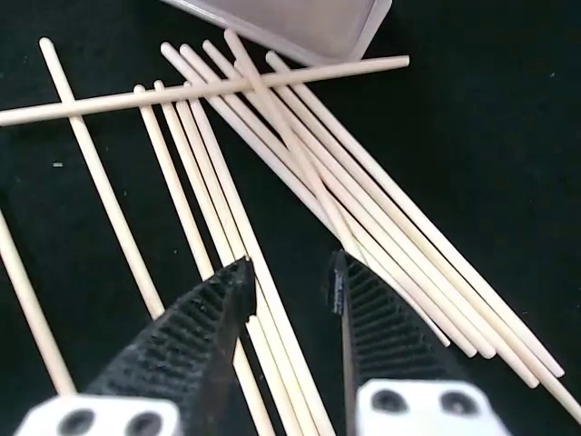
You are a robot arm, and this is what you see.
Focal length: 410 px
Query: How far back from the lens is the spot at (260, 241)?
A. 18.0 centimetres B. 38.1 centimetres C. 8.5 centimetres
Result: A.
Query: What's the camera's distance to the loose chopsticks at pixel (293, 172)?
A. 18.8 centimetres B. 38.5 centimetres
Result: A.
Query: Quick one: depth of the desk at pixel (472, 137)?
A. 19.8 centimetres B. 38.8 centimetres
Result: A.
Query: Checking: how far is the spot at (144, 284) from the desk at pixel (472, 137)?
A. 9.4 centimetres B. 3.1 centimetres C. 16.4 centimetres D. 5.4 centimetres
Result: C.
